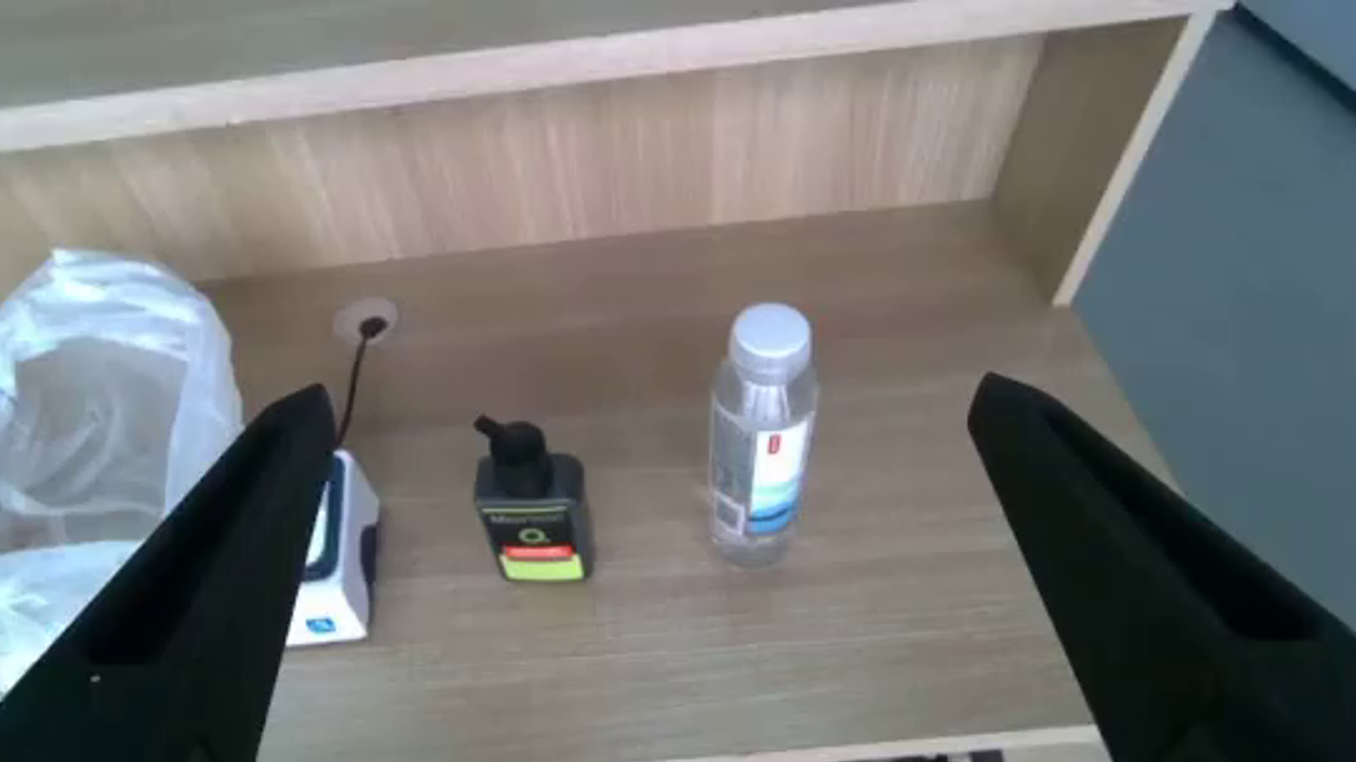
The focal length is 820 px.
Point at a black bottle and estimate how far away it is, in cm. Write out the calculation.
Pixel: (527, 480)
Edge pixels: (474, 498), (585, 498)
Apparent size = 585 - 474 = 111 px
True size ~ 6.4 cm
Depth = focal length * true size / apparent size = 820 * 6.4 / 111 = 47.3 cm
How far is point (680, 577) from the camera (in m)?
0.546
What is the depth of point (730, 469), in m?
0.458
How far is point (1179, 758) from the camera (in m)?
0.078
